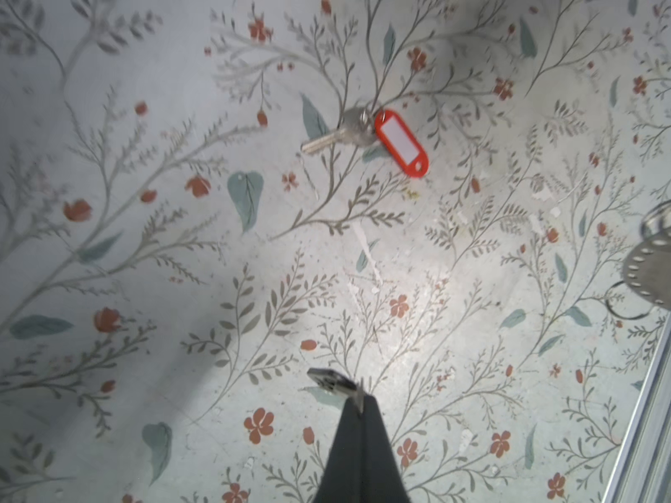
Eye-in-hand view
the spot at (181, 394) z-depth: 16 cm
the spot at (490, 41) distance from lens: 21 cm
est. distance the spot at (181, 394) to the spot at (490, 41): 31 cm
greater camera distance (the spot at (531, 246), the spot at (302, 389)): the spot at (531, 246)
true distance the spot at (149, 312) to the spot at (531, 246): 26 cm
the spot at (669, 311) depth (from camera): 24 cm
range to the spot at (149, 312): 16 cm
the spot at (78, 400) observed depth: 15 cm
